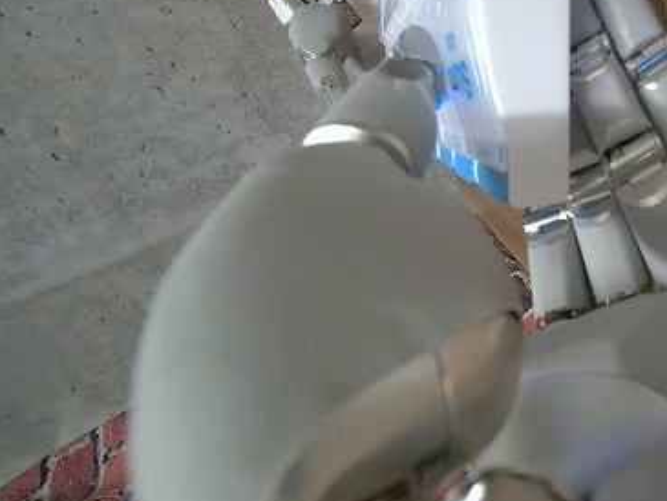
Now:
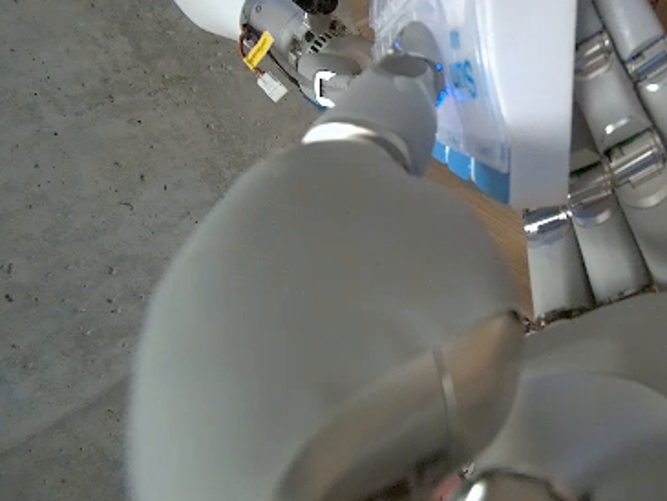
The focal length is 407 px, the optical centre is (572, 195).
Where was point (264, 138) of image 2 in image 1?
[286, 44]
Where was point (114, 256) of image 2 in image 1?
[146, 135]
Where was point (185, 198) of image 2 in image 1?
[211, 91]
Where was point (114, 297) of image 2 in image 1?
[146, 171]
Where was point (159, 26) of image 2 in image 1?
out of view
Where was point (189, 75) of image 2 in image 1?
out of view
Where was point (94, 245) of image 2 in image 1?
[128, 122]
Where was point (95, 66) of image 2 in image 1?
out of view
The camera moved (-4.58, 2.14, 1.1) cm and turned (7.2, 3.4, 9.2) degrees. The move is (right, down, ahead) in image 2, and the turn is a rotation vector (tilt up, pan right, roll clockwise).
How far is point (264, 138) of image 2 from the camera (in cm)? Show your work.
In image 1: (286, 44)
Lens distortion: small, but non-square pixels can throw off triangulation
Depth by eye ≈ 69.7 cm
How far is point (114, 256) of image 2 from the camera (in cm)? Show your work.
In image 1: (146, 135)
Lens distortion: small
Without the rotation = (146, 135) rotated by (-7.2, -3.4, -9.2) degrees = (92, 259)
Disparity in x = 92 - 114 = -22 px
Pixels from centre = 92 - 572 = -480 px
Depth = (focal length × move right - pixels from centre × move ahead) / disparity = (407 × (-4.58) - (-480) × 1.1) / (-22) = (-1864.06 - (-528)) / (-22) = -1336.06 / (-22) = 60.7 cm
